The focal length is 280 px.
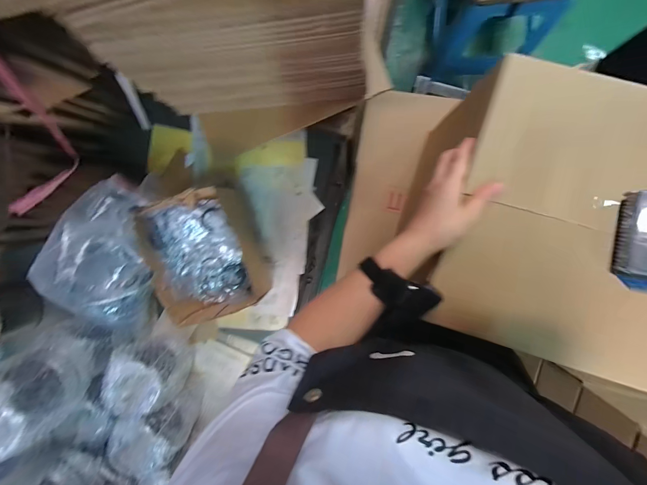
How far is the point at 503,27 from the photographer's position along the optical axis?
1066mm

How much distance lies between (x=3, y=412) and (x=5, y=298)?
0.245 meters

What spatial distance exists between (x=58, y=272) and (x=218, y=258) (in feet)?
0.773

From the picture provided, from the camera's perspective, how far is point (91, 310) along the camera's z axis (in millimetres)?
465

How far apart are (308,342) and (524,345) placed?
0.962ft

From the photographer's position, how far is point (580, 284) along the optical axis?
1.082 ft

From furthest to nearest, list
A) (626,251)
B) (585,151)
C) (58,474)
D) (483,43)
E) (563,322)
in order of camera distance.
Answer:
(483,43) → (58,474) → (563,322) → (585,151) → (626,251)

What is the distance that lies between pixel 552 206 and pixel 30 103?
0.619 metres

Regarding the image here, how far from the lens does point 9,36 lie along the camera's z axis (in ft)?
0.945

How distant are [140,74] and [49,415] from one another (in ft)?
1.667

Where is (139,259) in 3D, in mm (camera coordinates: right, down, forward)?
(-307, 28, 465)

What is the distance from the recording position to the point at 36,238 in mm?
521

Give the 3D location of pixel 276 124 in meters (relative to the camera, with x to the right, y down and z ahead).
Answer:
(-0.088, -0.223, 0.525)

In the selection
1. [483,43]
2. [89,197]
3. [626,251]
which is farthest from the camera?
[483,43]

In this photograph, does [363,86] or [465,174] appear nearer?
[465,174]

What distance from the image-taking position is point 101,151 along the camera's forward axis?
1.797 ft

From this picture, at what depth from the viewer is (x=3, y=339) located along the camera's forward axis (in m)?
0.571

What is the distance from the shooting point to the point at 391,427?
18.5cm

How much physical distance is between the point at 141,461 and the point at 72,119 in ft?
1.898

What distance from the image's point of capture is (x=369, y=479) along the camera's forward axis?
164mm

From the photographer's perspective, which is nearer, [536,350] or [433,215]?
[433,215]

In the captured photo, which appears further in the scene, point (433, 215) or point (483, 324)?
point (483, 324)

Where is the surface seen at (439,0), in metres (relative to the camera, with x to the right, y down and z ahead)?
(0.421, -0.875, 1.009)
